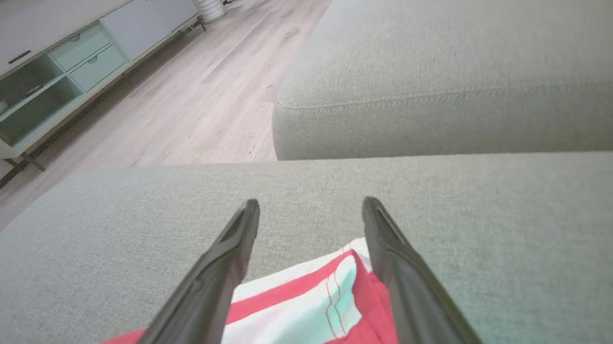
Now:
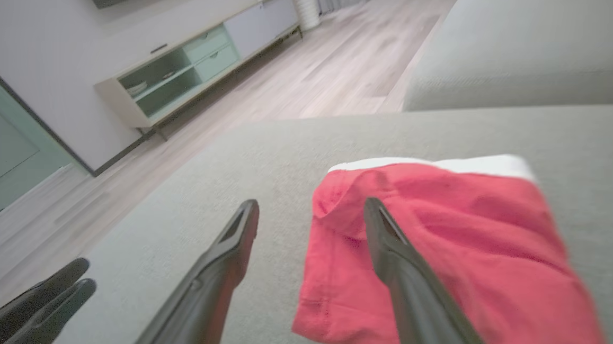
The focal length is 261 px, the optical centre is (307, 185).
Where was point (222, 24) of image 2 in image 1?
[98, 21]
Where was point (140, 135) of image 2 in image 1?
[12, 166]
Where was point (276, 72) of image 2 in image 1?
[175, 72]
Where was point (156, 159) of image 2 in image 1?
[29, 196]
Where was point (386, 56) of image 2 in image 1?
[288, 52]
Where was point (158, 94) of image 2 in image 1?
[23, 115]
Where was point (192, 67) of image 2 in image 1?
[64, 77]
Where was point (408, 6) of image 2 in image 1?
out of view
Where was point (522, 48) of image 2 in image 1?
[381, 64]
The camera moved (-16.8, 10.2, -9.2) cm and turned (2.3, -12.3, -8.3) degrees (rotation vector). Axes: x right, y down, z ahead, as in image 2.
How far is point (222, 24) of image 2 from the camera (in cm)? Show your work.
Same point in image 1: (98, 21)
Lens distortion: too large to triangulate
Depth ≈ 213.2 cm
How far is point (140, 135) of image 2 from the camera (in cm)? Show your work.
Same point in image 1: (12, 166)
Lens distortion: too large to triangulate
Depth ≈ 203.1 cm
